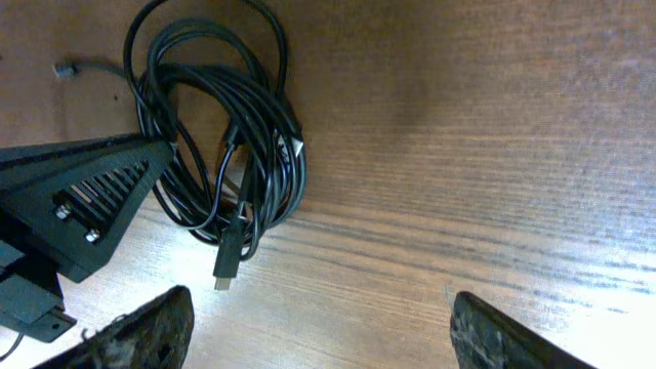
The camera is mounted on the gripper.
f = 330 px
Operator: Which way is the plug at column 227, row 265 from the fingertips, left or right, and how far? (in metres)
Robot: Something like 0.052 metres to the left.
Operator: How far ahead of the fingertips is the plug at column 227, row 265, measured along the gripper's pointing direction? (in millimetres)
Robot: 70 millimetres along the approach axis.
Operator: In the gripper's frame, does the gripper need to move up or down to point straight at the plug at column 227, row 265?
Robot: It's down.
